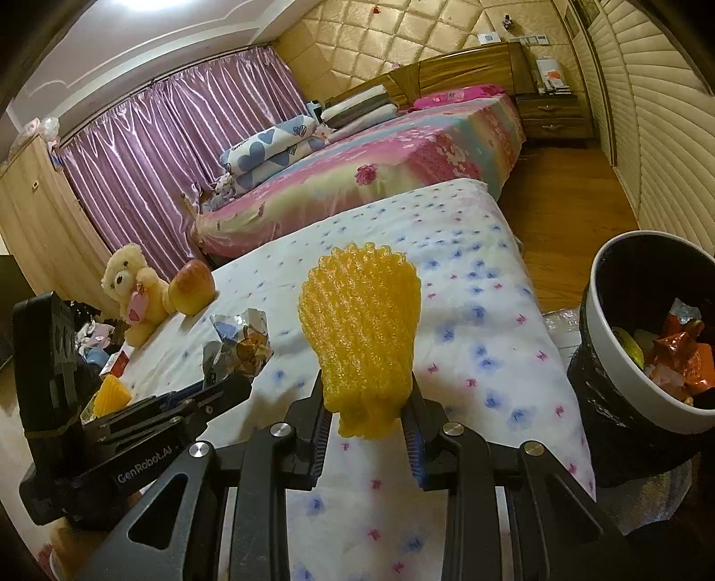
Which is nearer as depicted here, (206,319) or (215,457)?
(215,457)

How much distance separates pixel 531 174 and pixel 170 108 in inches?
108.27

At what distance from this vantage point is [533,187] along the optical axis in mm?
1054

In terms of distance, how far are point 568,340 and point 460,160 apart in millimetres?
584

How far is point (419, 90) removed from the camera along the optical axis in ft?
5.707

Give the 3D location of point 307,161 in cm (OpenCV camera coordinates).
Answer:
(-26.8, -70.2, 116.6)

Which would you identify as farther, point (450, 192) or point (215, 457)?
point (450, 192)

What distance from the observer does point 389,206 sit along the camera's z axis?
34.3 centimetres

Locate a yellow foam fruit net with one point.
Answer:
[361,322]

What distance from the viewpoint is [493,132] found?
0.898m

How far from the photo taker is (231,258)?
1.370m

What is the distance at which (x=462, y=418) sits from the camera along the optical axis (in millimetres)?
118

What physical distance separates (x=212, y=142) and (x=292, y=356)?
255.0cm

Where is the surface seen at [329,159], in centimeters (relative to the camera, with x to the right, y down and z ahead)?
(-11.5, -49.8, 82.8)

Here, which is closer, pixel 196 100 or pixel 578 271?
pixel 578 271

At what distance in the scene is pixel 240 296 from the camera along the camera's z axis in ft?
1.111

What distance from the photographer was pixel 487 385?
125 mm

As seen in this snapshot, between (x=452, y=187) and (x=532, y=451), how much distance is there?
0.325 m
